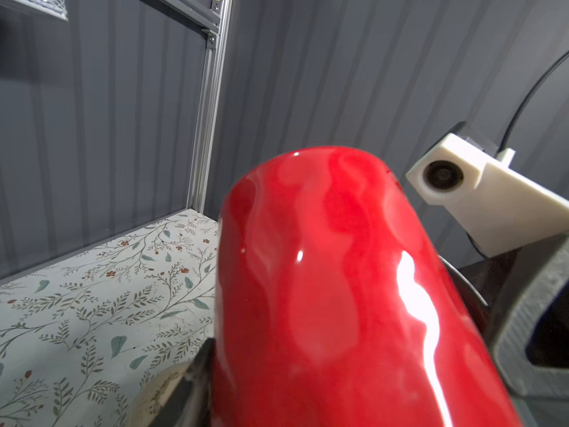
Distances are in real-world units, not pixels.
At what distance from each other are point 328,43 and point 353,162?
539 millimetres

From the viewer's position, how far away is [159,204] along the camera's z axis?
61.7cm

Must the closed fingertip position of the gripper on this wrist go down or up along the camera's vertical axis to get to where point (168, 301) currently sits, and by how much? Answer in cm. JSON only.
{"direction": "down", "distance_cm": 9.1}

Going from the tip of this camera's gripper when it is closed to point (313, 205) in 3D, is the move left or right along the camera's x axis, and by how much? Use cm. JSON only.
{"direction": "right", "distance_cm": 1.8}

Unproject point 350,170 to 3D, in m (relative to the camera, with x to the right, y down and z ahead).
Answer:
(0.021, -0.013, 0.083)

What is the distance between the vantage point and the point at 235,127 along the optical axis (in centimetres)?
63.8

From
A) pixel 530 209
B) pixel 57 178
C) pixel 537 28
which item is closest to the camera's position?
pixel 530 209

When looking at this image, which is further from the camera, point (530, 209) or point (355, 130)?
point (355, 130)

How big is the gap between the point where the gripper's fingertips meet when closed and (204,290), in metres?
0.386

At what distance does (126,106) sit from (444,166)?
52.6 centimetres

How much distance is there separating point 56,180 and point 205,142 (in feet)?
1.177

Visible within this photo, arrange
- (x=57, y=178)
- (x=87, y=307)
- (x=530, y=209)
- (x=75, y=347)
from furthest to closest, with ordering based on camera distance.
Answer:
(x=57, y=178) > (x=87, y=307) > (x=75, y=347) > (x=530, y=209)

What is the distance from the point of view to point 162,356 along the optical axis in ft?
1.035

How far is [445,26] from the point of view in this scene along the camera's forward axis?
450mm

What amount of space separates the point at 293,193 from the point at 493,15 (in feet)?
1.874

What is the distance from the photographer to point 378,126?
1.721ft

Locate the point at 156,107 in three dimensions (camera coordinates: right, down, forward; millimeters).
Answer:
(-285, -220, 506)

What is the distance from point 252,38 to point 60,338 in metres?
0.646

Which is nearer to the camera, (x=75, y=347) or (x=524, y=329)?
(x=524, y=329)

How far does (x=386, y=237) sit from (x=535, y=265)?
0.340 feet

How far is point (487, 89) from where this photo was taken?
1.490ft

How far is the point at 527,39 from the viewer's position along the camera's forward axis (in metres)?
0.423

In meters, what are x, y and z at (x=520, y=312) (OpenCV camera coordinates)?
(0.096, 0.038, 0.108)

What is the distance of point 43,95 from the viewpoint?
323 mm

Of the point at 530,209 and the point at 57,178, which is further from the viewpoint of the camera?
the point at 57,178

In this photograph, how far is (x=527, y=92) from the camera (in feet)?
1.442

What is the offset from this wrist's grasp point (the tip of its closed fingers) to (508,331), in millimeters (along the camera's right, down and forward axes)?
(98, -7, 11)
